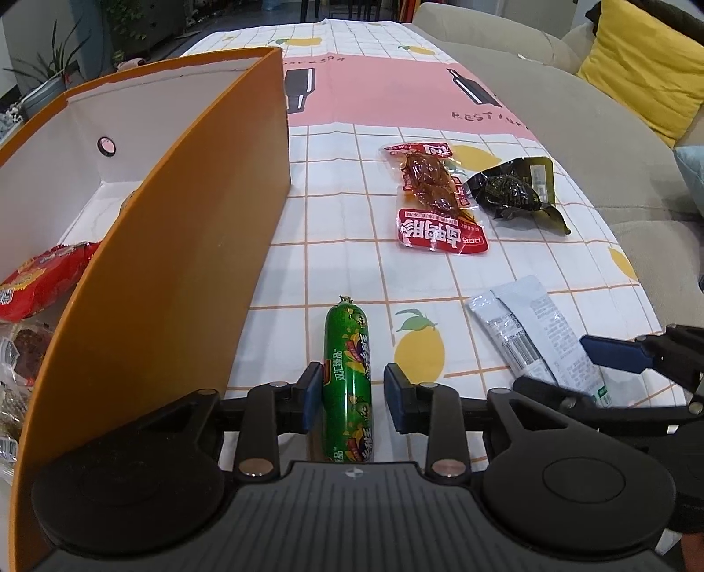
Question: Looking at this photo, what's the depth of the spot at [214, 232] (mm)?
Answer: Roughly 124 mm.

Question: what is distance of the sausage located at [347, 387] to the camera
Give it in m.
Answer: That's 0.135 m.

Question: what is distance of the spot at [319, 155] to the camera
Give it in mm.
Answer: 276 mm or so.

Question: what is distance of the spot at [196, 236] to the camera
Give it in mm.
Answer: Looks like 109 mm.

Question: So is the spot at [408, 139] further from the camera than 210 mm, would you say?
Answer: Yes

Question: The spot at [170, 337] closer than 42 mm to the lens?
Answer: No

